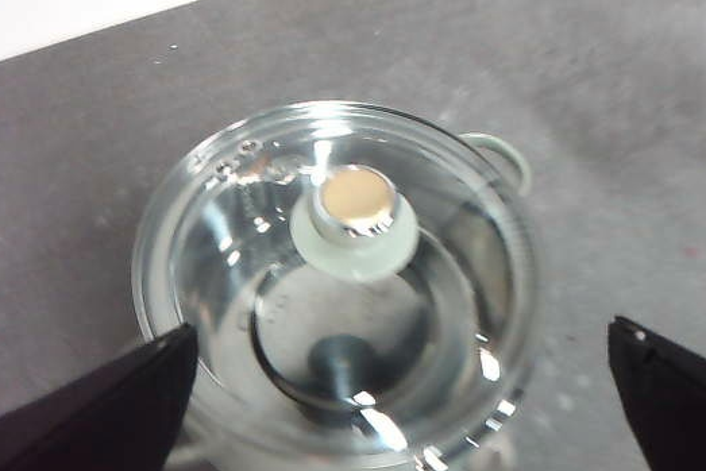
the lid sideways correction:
3.1 centimeters to the left
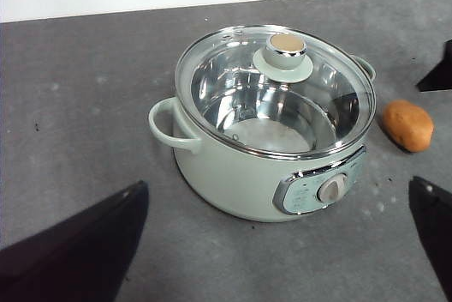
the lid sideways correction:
0.7 centimeters to the left
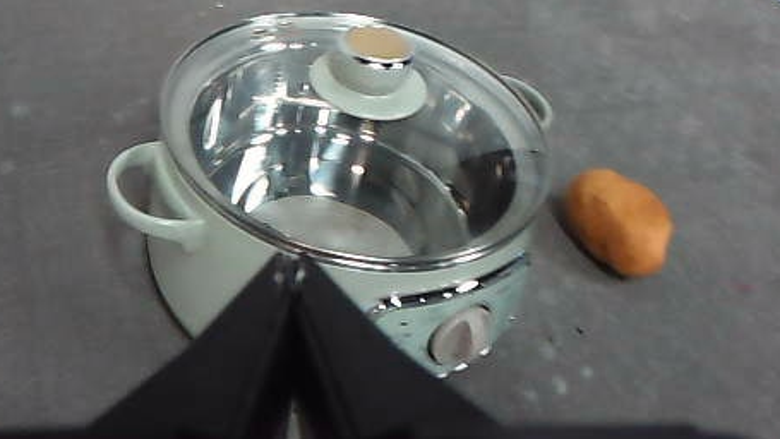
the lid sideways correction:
4.3 centimeters to the right
